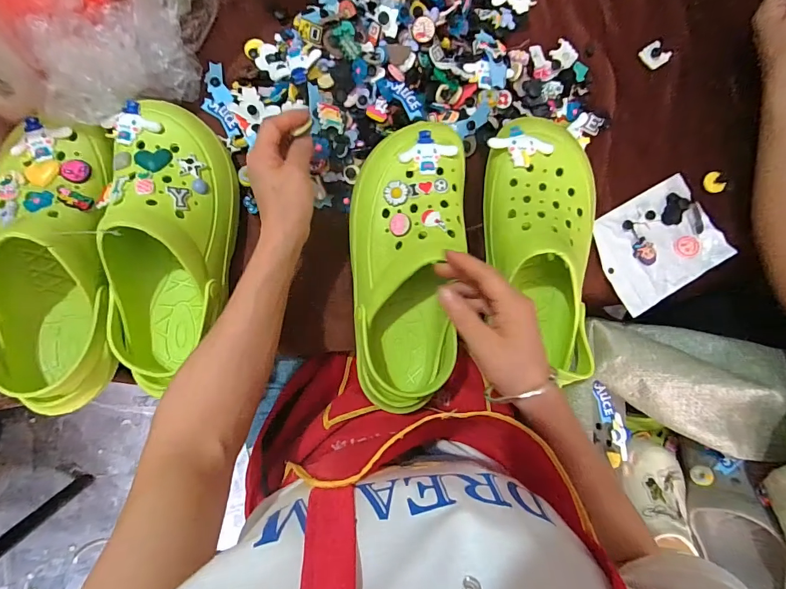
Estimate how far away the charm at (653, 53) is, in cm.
49.0
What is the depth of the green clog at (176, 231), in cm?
39.1
